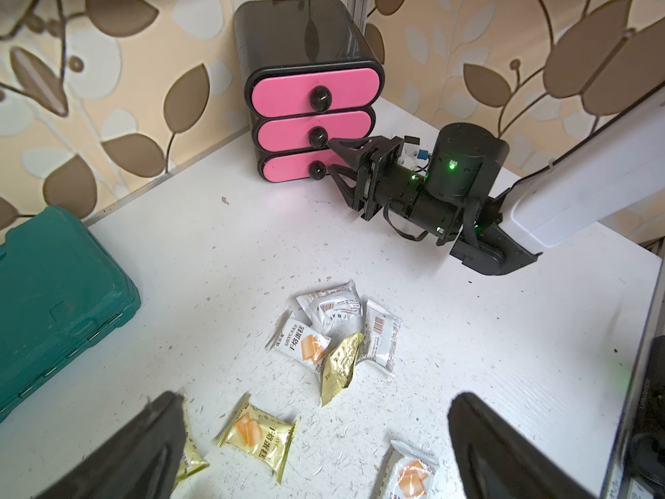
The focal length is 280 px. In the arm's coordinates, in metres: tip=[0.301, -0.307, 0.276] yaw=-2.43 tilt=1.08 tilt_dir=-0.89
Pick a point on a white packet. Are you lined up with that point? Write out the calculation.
White packet: pixel (410, 468)
Spot straight below the gripper: (307, 439)
Offset right in the picture ≈ 0.111 m
Offset up in the picture ≈ -0.026 m
Picture right, in the arm's axes = (cos(yaw), sin(yaw)) = (cos(-2.43), sin(-2.43)) = (-0.757, -0.653)
Picture up, in the arm's axes = (-sin(yaw), cos(yaw)) = (0.653, -0.757)
Move = offset right × picture right + offset up × picture up = 0.111 × (-0.757, -0.653) + (-0.026) × (0.653, -0.757) = (-0.101, -0.053) m
Target = tip + move = (0.301, -0.307) + (-0.101, -0.053) = (0.200, -0.360) m
Length of the move = √((-0.101)² + (-0.053)²) = 0.114 m
Lined up (within 0.02 m)? 0.114 ≥ 0.02, so no
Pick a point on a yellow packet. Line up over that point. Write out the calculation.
Yellow packet: pixel (255, 432)
Spot straight below the gripper: (307, 439)
Offset right in the picture ≈ -0.056 m
Offset up in the picture ≈ 0.005 m
Picture right, in the arm's axes = (cos(yaw), sin(yaw)) = (cos(-2.43), sin(-2.43)) = (-0.757, -0.653)
Picture up, in the arm's axes = (-sin(yaw), cos(yaw)) = (0.653, -0.757)
Move = offset right × picture right + offset up × picture up = -0.056 × (-0.757, -0.653) + 0.005 × (0.653, -0.757) = (0.046, 0.033) m
Target = tip + move = (0.301, -0.307) + (0.046, 0.033) = (0.347, -0.274) m
Length of the move = √(0.046² + 0.033²) = 0.057 m
Already lined up (within 0.02 m)? 0.057 ≥ 0.02, so no
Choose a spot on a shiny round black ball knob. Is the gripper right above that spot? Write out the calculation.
Shiny round black ball knob: pixel (321, 95)
Spot straight below the gripper: (307, 439)
Offset right in the picture ≈ 0.010 m
Offset up in the picture ≈ 0.364 m
Picture right, in the arm's axes = (cos(yaw), sin(yaw)) = (cos(-2.43), sin(-2.43)) = (-0.757, -0.653)
Picture up, in the arm's axes = (-sin(yaw), cos(yaw)) = (0.653, -0.757)
Move = offset right × picture right + offset up × picture up = 0.010 × (-0.757, -0.653) + 0.364 × (0.653, -0.757) = (0.230, -0.282) m
Target = tip + move = (0.301, -0.307) + (0.230, -0.282) = (0.531, -0.589) m
Length of the move = √(0.230² + (-0.282)²) = 0.364 m
Lined up (within 0.02 m)? 0.364 ≥ 0.02, so no
